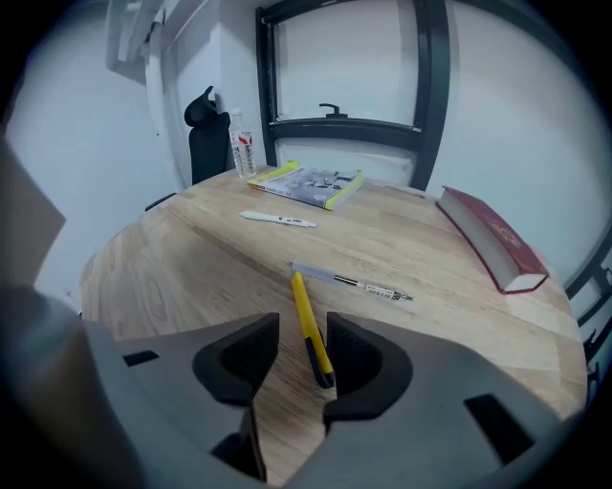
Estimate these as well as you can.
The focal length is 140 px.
white pen visible ... YES
the spot at column 378, row 285 depth value ... 14.5 cm
distance camera to the spot at column 285, row 175 ... 39.8 cm
